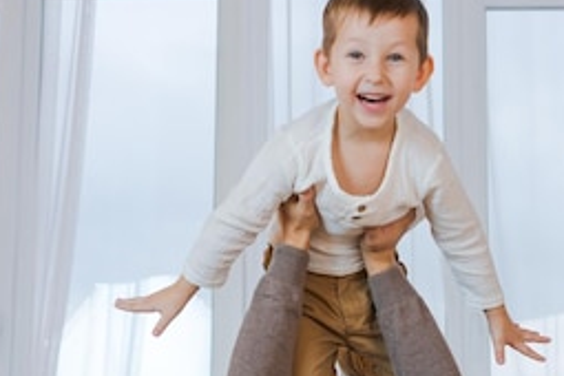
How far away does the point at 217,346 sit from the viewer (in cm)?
351

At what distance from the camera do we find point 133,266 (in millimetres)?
3605

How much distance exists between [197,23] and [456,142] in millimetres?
822

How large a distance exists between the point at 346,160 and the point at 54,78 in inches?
69.3

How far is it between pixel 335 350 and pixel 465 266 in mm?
237

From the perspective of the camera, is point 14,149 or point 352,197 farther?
point 14,149

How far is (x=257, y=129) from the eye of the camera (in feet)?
11.5

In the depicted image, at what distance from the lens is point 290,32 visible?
11.6 feet

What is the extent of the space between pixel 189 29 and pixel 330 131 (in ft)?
6.25

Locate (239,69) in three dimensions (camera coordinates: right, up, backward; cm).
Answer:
(-11, 32, -367)

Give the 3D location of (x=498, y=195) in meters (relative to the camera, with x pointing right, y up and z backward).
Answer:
(0.56, -0.02, -3.46)

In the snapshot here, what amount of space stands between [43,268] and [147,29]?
2.50ft

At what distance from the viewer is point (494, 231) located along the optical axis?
343 centimetres

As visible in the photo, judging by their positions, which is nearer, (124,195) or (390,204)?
(390,204)

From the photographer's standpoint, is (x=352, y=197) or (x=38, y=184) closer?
(x=352, y=197)

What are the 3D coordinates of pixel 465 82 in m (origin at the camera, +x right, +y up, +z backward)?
(0.48, 0.27, -3.54)

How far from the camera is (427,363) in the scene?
73.5 inches

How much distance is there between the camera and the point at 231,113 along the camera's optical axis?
12.0ft

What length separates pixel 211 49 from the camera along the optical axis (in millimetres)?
3776

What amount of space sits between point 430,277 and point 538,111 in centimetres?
54

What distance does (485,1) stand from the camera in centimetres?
359
